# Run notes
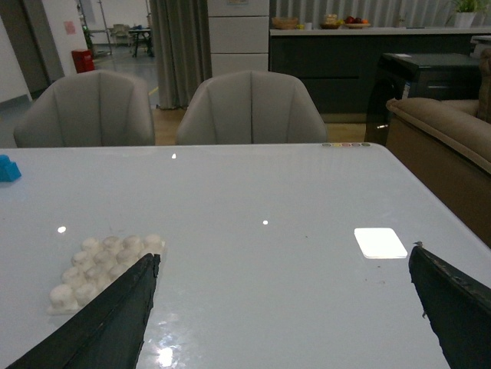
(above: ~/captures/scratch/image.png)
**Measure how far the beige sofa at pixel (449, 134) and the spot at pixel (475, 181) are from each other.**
8.8 inches

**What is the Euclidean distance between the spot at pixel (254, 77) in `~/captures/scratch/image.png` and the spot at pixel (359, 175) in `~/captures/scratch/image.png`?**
19.1 inches

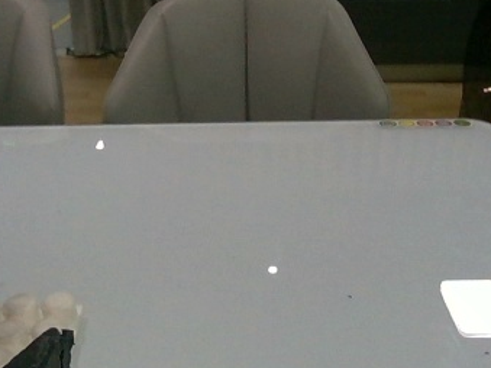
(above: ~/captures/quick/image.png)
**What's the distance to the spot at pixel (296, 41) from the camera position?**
39.0 inches

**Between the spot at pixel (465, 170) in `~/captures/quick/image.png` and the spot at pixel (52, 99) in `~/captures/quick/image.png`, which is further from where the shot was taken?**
The spot at pixel (52, 99) in `~/captures/quick/image.png`

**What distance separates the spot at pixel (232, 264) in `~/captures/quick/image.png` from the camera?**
22.5 inches

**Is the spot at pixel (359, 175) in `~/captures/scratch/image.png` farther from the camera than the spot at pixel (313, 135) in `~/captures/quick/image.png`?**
No

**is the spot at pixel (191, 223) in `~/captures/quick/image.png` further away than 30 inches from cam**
No

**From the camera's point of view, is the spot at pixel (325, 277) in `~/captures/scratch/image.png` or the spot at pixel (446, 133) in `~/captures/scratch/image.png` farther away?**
The spot at pixel (446, 133) in `~/captures/scratch/image.png`

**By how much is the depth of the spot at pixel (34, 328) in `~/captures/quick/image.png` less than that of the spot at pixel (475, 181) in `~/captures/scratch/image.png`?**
23.7 inches

